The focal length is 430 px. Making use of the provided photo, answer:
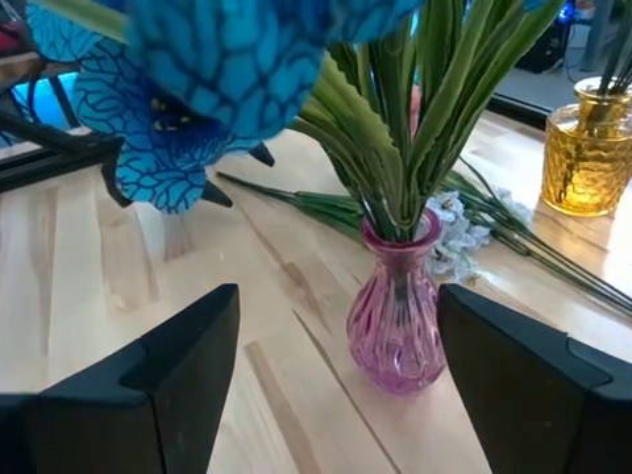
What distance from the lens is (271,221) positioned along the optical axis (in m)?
0.42

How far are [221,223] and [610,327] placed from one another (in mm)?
329

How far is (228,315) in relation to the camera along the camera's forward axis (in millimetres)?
92

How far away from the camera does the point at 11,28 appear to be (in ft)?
4.95

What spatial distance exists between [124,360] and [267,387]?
0.713 feet

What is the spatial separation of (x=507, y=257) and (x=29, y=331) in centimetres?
38.4

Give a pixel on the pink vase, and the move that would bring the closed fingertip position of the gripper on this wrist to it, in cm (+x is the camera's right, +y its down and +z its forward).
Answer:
(396, 316), offset (3.2, 2.2, 10.5)

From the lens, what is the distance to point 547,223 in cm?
36.4

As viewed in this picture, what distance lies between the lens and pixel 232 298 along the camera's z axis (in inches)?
3.82

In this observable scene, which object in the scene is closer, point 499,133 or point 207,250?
point 207,250

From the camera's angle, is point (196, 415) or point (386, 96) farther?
point (386, 96)

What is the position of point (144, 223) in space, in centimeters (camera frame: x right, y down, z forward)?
(-18.1, -1.5, 44.6)

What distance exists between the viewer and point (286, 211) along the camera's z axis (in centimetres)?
42.7

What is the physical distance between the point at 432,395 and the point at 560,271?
14.6cm

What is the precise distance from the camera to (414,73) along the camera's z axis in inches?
5.62

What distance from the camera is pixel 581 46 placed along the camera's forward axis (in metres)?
2.86

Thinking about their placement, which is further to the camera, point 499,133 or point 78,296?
point 499,133

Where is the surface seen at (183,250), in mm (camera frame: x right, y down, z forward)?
(-124, 13, 398)
